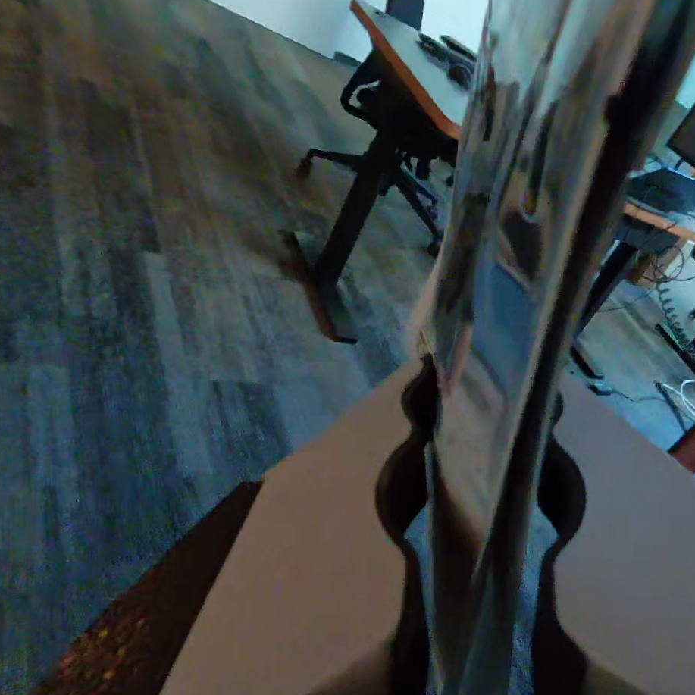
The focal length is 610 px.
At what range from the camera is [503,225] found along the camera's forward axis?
97 millimetres

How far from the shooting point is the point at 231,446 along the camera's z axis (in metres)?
1.489

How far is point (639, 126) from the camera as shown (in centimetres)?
6.0

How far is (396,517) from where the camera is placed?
0.312 ft

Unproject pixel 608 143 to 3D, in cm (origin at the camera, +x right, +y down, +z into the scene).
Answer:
(2.9, -2.2, 6.4)

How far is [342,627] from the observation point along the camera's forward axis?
71mm

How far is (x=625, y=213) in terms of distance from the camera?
5.763 feet

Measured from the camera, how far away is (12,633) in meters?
1.030

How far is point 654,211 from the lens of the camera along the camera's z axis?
1.816 metres

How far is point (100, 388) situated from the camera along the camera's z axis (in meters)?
1.489

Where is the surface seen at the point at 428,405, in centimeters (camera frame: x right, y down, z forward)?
(1.9, 1.3, 12.7)

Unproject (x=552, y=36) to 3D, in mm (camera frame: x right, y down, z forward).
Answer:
(30, -43, 88)
